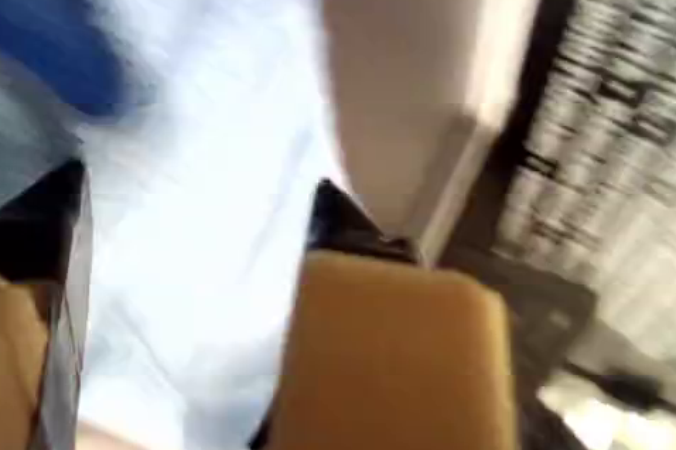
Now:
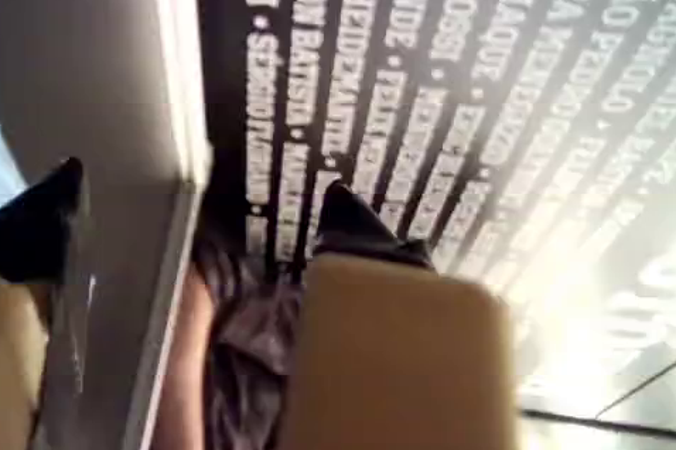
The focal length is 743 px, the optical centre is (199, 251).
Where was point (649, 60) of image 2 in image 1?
out of view
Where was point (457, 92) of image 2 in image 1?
out of view
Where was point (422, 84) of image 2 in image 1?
out of view
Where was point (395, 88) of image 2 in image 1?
out of view
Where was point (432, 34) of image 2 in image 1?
out of view
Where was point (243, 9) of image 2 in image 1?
out of view
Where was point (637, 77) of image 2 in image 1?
out of view
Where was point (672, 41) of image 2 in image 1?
out of view
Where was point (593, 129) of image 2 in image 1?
out of view
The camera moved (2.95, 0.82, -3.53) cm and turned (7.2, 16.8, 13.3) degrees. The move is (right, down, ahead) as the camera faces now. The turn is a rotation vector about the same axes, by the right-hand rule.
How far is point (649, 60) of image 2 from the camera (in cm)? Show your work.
In image 1: out of view, so can't triangulate
Depth by eye ~ 66.9 cm
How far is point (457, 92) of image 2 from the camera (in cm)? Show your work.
In image 1: out of view, so can't triangulate
Depth by eye ~ 75.1 cm
